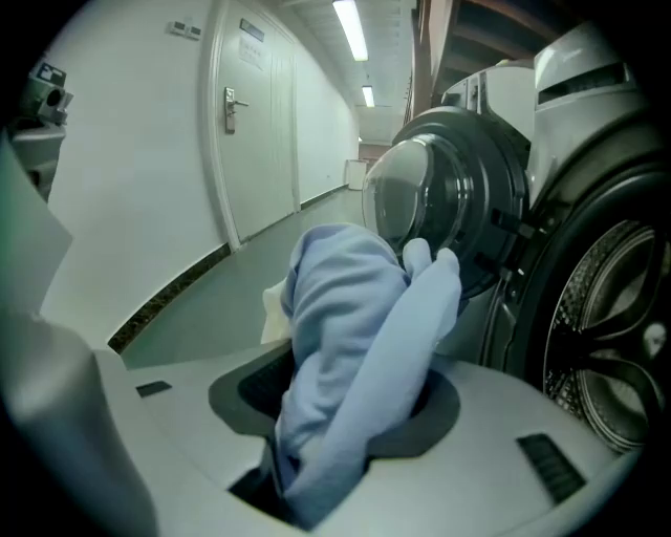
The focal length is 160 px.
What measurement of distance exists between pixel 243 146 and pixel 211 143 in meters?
0.292

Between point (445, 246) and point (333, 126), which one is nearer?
point (445, 246)

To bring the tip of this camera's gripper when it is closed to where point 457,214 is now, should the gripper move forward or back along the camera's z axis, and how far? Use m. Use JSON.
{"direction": "forward", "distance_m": 0.127}

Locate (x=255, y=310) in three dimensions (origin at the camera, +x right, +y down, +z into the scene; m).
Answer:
(-0.357, 0.199, 0.644)

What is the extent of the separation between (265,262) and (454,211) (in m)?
0.981

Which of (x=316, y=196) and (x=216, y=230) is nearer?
(x=216, y=230)

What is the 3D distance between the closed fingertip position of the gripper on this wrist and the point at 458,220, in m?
0.294

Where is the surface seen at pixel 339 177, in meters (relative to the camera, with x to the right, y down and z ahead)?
(0.067, -1.957, 3.255)

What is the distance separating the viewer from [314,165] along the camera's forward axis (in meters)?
2.052

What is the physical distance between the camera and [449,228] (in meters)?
0.253

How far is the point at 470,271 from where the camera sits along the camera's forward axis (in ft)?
0.811

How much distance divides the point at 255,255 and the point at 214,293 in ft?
1.304

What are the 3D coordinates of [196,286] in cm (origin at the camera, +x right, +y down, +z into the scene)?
(-79.3, 11.9, 72.7)

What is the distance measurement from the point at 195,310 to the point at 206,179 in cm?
74.7

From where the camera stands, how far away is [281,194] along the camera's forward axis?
4.973 feet

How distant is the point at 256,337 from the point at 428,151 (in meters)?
0.744

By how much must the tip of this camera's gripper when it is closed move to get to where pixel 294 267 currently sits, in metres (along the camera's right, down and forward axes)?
(-0.024, -0.052, 0.009)

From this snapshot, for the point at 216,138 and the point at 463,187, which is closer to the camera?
the point at 463,187

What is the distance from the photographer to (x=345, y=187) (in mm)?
3796

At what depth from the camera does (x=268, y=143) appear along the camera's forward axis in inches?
44.36

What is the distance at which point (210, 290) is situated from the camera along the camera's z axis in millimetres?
720

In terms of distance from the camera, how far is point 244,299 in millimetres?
694

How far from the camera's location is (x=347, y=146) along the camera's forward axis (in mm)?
3343

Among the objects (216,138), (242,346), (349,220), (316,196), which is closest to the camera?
(242,346)

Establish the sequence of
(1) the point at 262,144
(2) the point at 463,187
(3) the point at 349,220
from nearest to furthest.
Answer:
(2) the point at 463,187 < (1) the point at 262,144 < (3) the point at 349,220

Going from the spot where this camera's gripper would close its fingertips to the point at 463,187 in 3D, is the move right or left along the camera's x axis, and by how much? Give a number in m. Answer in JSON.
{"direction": "right", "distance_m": 0.227}

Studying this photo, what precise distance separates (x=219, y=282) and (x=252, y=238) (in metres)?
0.576
